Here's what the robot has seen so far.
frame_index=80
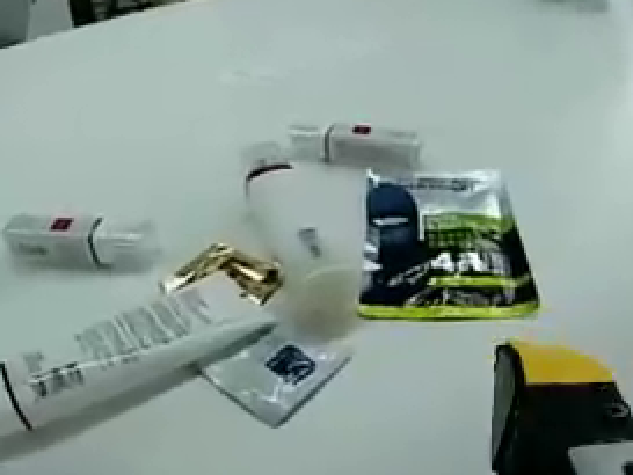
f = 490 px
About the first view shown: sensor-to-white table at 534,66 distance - 607 millimeters.
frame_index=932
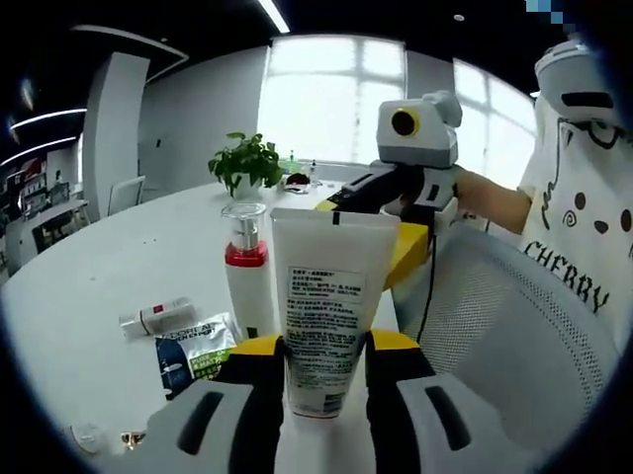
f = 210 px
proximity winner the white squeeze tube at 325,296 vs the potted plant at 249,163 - The white squeeze tube.
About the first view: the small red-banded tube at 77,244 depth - 327 millimeters.
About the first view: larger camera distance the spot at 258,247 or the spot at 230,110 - The spot at 230,110.
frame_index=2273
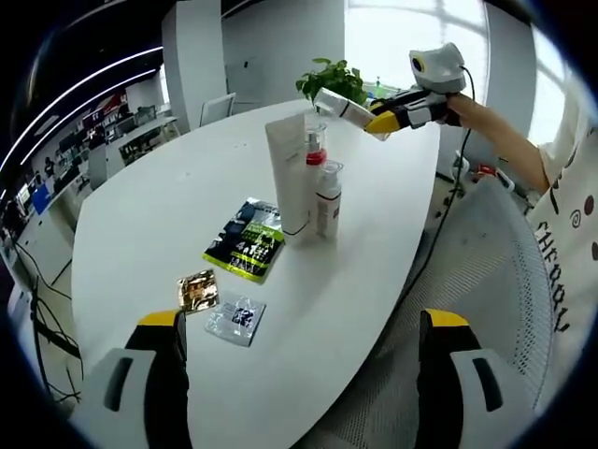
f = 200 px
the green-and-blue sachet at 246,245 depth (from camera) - 302 millimeters.
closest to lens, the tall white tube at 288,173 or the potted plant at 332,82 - The tall white tube.
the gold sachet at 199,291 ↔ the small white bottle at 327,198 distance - 223 millimeters.
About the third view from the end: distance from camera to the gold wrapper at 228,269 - 336 millimeters.
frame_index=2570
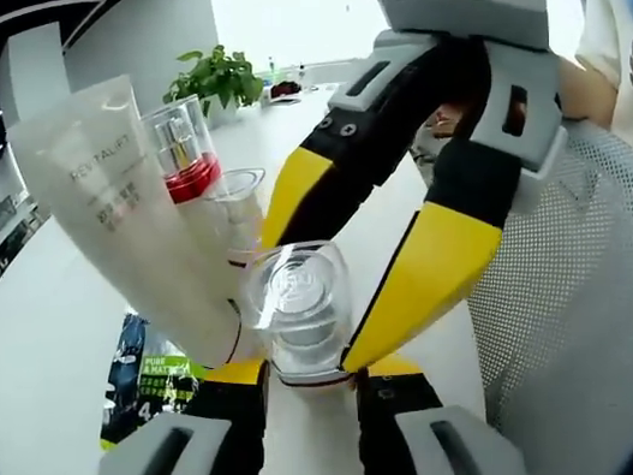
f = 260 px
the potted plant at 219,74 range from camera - 707 millimeters.
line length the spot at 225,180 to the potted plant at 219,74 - 853 millimeters.
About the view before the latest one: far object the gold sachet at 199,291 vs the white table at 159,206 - The white table.
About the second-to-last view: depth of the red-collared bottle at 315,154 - 245 millimeters.
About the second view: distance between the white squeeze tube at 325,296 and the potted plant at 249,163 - 927 millimeters.
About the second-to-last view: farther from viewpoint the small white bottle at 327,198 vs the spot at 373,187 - The spot at 373,187.
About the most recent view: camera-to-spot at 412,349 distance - 158 millimeters.
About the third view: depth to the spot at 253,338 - 202 millimeters.
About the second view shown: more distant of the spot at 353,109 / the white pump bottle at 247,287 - The spot at 353,109.
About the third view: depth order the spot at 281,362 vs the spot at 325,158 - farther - The spot at 325,158.
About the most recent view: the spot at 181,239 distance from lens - 100 millimeters.
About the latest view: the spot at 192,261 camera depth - 104 millimeters.
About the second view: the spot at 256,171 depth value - 906 millimeters.
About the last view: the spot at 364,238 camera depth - 254 millimeters.
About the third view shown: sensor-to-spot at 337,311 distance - 227 millimeters.
